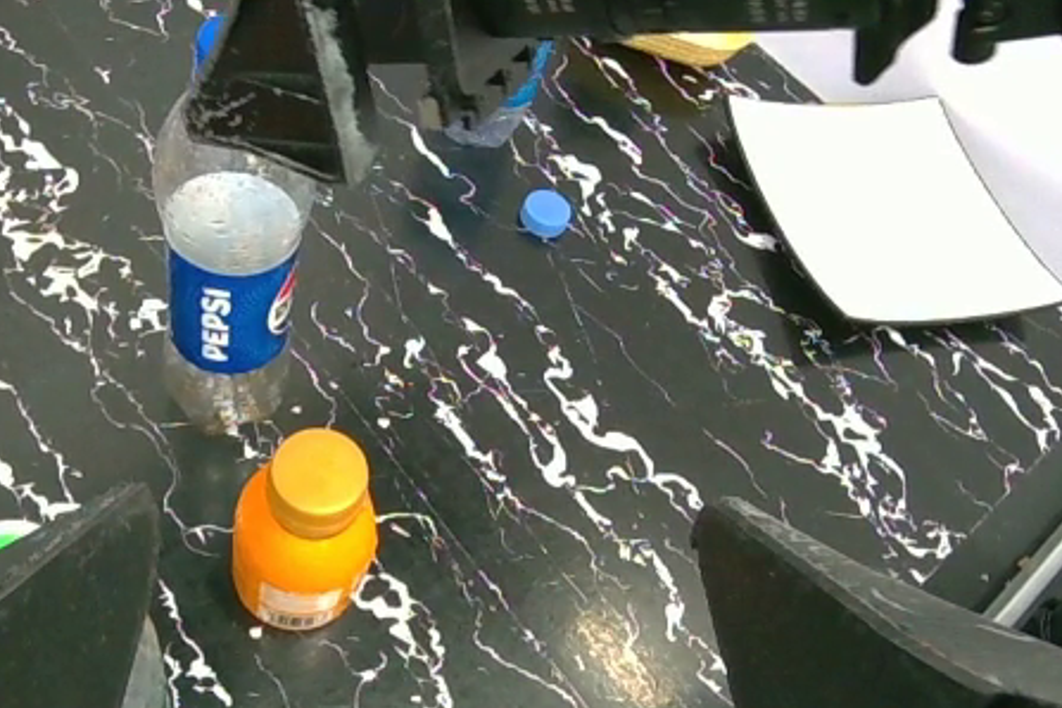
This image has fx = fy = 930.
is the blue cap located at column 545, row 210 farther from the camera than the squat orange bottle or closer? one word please Farther.
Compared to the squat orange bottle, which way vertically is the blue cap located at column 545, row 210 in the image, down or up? Up.
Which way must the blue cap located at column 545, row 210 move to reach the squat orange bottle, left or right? Left.
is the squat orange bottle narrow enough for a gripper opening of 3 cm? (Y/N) N.
